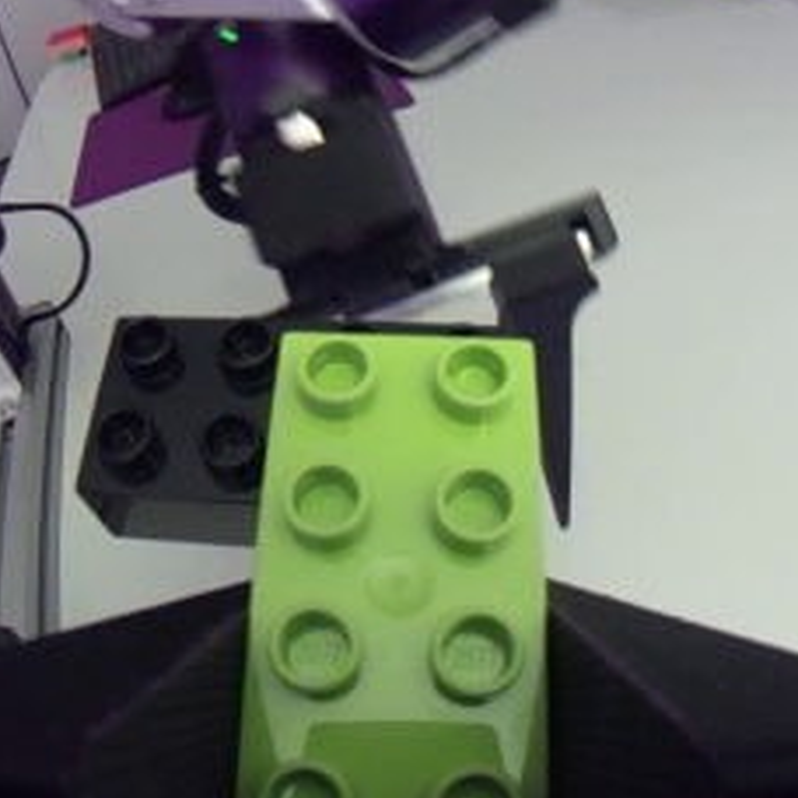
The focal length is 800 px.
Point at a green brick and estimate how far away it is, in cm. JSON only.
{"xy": [393, 666], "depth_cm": 8.3}
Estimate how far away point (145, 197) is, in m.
0.691
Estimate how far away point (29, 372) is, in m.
0.470
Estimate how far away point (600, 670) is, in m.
0.069
